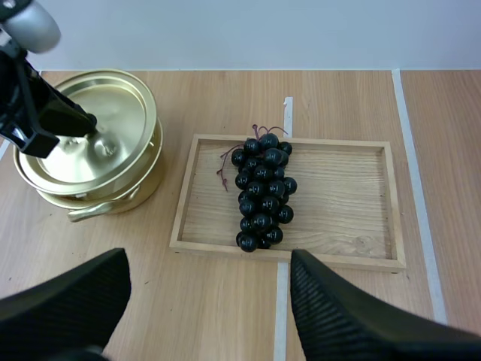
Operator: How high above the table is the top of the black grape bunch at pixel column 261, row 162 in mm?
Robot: 68 mm
